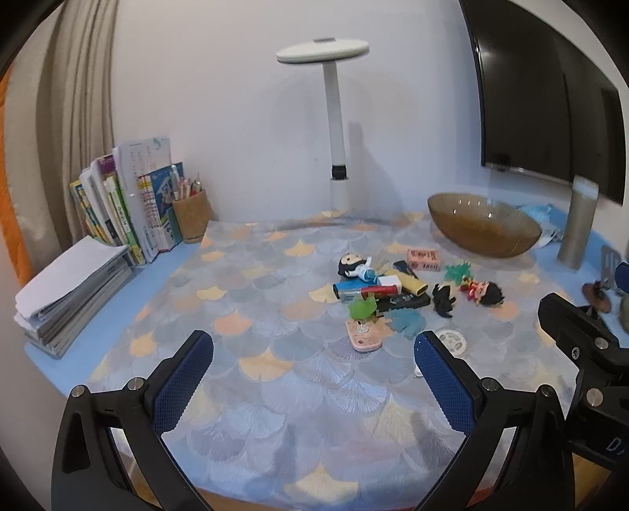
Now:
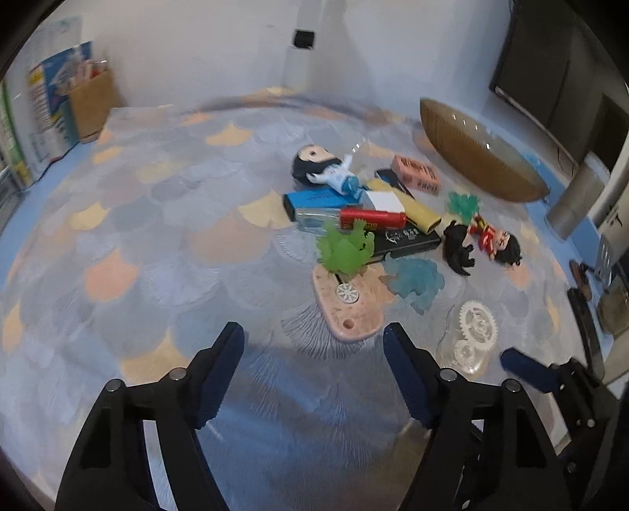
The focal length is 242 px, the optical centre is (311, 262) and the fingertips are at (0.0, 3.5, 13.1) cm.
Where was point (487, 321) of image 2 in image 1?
[458, 340]
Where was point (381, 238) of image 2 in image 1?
[387, 302]
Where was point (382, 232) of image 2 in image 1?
[387, 299]
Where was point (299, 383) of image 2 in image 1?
[333, 368]
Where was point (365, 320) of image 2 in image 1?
[370, 340]
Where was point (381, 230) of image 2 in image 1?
[386, 297]
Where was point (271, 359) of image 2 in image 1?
[321, 358]
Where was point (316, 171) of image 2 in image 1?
[350, 269]
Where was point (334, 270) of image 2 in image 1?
[357, 318]
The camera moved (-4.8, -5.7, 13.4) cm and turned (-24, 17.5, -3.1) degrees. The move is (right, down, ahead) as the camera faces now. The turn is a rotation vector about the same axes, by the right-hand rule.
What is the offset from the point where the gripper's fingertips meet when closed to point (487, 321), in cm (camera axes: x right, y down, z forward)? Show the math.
In image 1: (458, 340)
Lens distortion: too large to triangulate
Depth: about 13.9 cm
Right of the camera: about 12.9 cm
Down from the camera: about 4.3 cm
Offset = (right, down, depth) - fingertips = (12.9, 4.3, 13.9) - (0.0, 3.5, 13.1) = (12.9, 0.8, 0.8) cm
Between the fingers? no
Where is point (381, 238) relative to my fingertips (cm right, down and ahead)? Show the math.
In image 1: (387, 302)
Lens distortion: small
With the camera's turn undone = (387, 302) rotated by (24, -17.5, 3.1) degrees = (311, 201)
Parallax in x = 311 - 381 = -70 px
Pixels from centre = 311 - 311 = 0 px
Depth = (focal length * move right - pixels from centre * move ahead) / parallax = (242 * (-4.8) - 0 * 13.4) / (-70) = (-1161.6 - 0) / (-70) = -1161.6 / (-70) = 16.6 cm
Right of the camera: about 5.0 cm
Down from the camera: about -1.7 cm
Offset = (right, down, depth) - fingertips = (5.0, -1.7, 16.6) - (0.0, 3.5, 13.1) = (5.0, -5.2, 3.5) cm
Between the fingers? no
